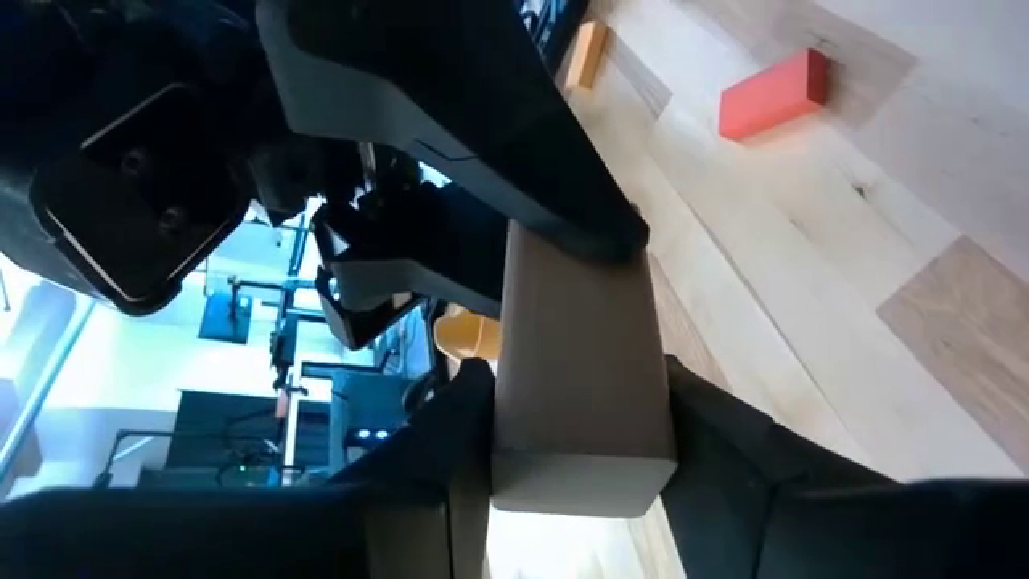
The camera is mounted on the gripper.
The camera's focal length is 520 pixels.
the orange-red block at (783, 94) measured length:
0.063 metres
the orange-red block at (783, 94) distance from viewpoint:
0.283 metres
